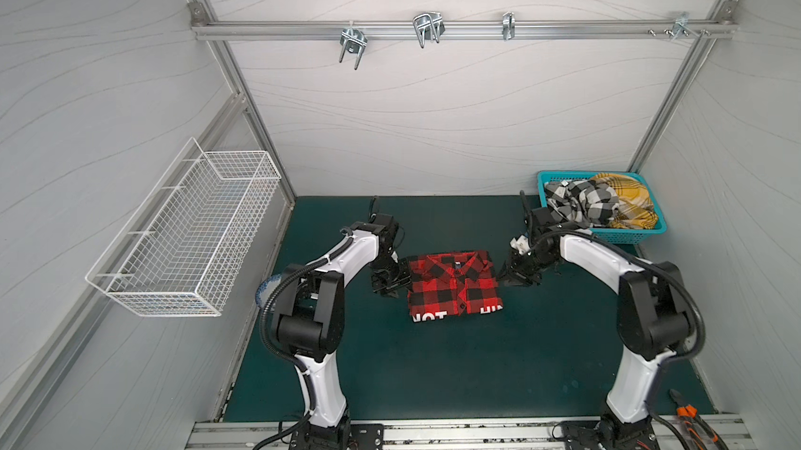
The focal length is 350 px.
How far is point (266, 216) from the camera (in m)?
0.76
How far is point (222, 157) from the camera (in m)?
0.78
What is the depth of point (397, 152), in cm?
112.6
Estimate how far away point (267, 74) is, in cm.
93.2
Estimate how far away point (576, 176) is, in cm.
118.2
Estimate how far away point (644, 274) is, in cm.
54.3
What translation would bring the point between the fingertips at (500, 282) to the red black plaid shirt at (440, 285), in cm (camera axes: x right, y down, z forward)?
-16.4, 1.3, 2.3
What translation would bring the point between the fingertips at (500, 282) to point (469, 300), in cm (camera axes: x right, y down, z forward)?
-8.4, 4.9, -0.2
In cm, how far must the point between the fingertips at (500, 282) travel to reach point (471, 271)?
10.3
